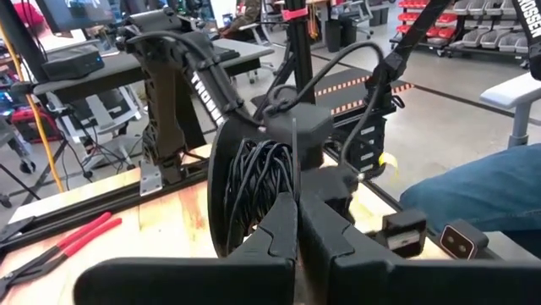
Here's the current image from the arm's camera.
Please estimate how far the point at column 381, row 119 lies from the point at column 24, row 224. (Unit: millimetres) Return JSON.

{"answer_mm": 937}

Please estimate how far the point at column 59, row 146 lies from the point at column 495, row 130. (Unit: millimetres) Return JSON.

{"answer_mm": 4023}

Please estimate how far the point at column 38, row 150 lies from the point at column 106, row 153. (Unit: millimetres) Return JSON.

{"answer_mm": 1127}

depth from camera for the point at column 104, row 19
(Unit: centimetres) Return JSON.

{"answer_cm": 106.7}

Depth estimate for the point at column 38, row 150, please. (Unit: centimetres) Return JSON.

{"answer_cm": 299.2}

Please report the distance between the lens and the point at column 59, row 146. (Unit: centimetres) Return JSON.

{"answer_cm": 291.7}

